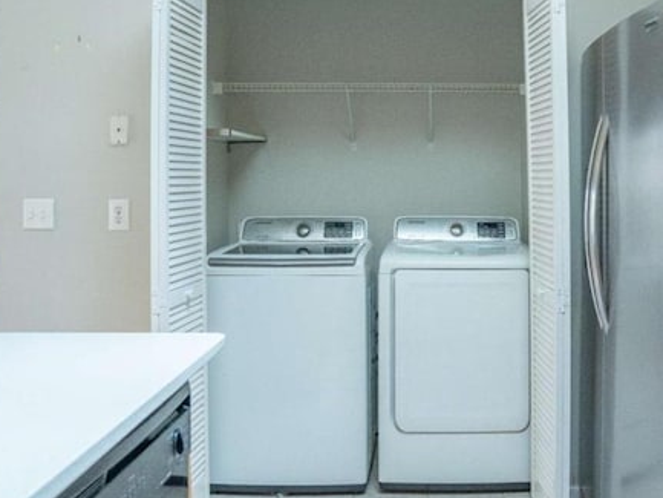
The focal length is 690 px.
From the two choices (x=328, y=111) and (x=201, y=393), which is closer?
(x=201, y=393)

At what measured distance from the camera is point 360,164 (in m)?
3.66

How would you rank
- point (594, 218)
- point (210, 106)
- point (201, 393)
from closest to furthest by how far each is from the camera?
point (594, 218), point (201, 393), point (210, 106)

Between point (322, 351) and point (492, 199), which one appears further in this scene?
point (492, 199)

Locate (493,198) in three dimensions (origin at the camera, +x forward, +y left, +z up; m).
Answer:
(3.61, -0.85, 0.26)

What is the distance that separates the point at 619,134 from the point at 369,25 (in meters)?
1.92

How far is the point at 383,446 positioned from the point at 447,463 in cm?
27

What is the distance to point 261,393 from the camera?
2.83m

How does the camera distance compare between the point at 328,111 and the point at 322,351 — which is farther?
the point at 328,111

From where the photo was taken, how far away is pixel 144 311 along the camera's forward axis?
2.81 metres

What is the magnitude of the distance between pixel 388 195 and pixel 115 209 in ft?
4.77

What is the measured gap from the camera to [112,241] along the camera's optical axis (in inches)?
110

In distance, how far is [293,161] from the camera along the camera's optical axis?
145 inches

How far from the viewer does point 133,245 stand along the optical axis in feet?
9.15

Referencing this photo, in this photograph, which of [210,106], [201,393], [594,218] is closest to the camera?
[594,218]

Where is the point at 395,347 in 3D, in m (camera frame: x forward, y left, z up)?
(2.82, -0.26, -0.40)

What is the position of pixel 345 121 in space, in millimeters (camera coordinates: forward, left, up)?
(3655, -72, 662)

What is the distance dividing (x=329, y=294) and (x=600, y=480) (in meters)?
1.20

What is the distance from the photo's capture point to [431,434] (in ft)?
9.22

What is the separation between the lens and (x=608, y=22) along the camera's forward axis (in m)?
2.65

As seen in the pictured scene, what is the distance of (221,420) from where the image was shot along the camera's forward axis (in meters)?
2.84

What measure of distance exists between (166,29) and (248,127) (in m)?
1.25

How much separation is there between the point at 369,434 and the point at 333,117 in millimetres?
1646
